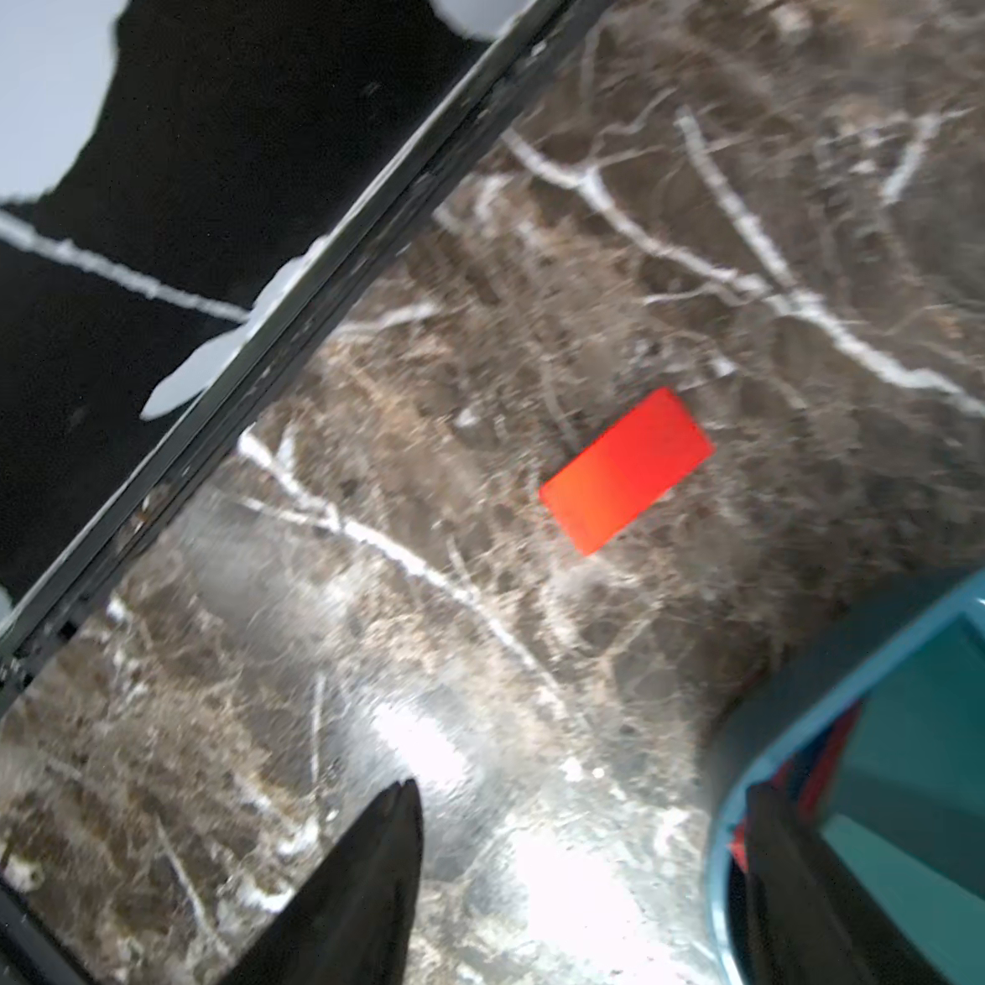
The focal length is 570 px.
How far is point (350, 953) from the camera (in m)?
0.069
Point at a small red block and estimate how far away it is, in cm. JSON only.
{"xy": [624, 469], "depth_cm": 19.9}
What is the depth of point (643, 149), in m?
0.233
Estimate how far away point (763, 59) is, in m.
0.232
